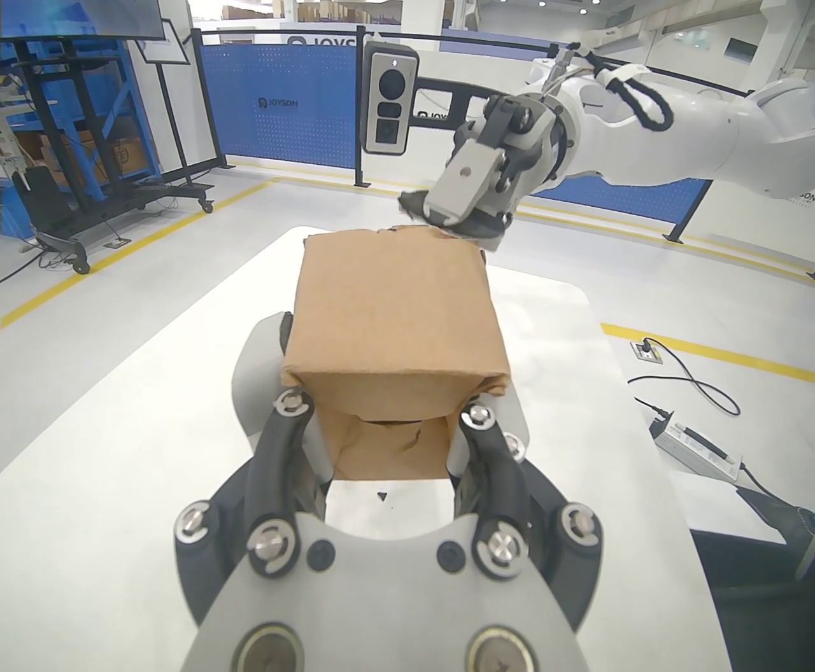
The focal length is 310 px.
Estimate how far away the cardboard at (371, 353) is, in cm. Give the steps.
Actual size ~ 6.8 cm
Edges: (285, 357), (504, 348)
Apparent size = sqrt((504 - 285)**2 + (357 - 348)**2) = 219 px
Distance = focal length * actual size / apparent size = 310 * 6.8 / 219 = 9.6 cm
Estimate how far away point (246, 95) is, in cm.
263.5
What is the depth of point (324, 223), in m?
2.21
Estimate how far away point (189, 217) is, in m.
2.10
